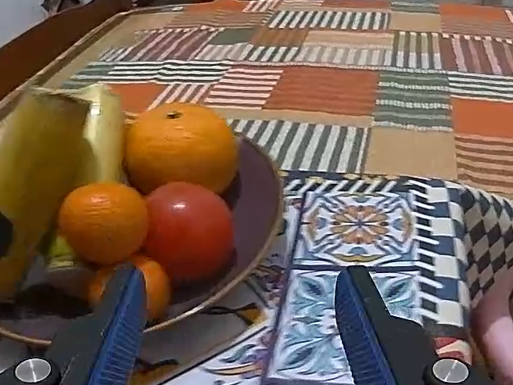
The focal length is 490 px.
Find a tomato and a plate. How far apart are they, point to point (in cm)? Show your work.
Tomato: at (188, 220), depth ≈ 21.1 cm
Plate: at (48, 304), depth ≈ 22.3 cm
Gap across the image ≈ 8.6 cm
Depth gap = 22.3 − 21.1 = 1.2 cm
Total distance = √(gap across the image² + depth gap²) = √(8.6² + 1.2²) = 8.7 cm
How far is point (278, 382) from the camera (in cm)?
18.9
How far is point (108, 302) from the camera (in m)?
0.098
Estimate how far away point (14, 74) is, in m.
1.009
